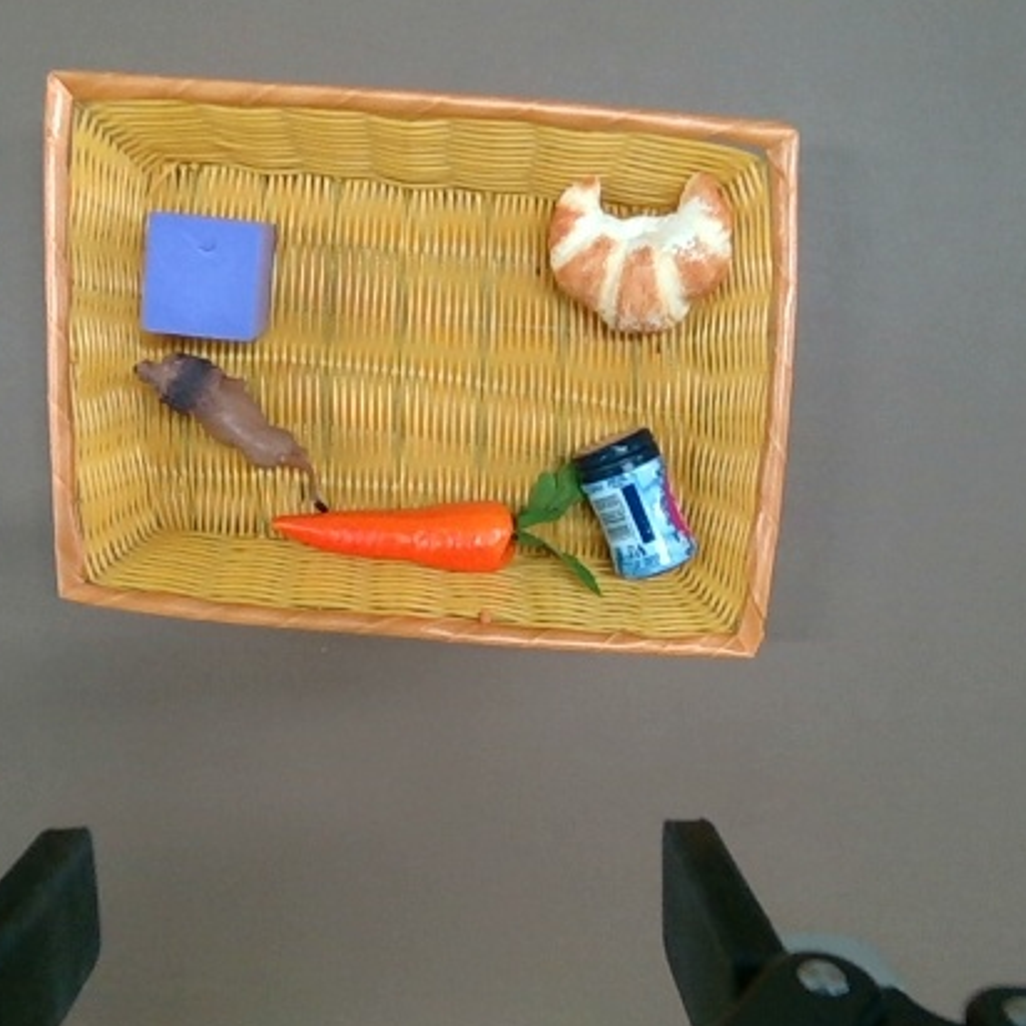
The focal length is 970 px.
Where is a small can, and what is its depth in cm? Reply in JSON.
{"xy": [626, 484], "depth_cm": 53.4}
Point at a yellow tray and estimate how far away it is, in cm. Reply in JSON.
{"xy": [427, 359], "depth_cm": 57.2}
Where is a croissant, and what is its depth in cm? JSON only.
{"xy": [636, 270], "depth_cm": 51.5}
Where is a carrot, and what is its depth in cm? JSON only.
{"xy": [471, 534], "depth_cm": 55.5}
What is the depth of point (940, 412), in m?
0.57
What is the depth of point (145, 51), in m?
0.56
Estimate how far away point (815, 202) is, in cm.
55.9
